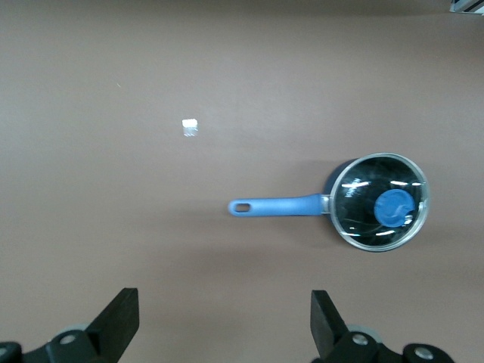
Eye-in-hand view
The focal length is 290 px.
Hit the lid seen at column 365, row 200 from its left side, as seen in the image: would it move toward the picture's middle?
no
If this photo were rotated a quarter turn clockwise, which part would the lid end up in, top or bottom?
bottom
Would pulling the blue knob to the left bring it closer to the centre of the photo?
yes
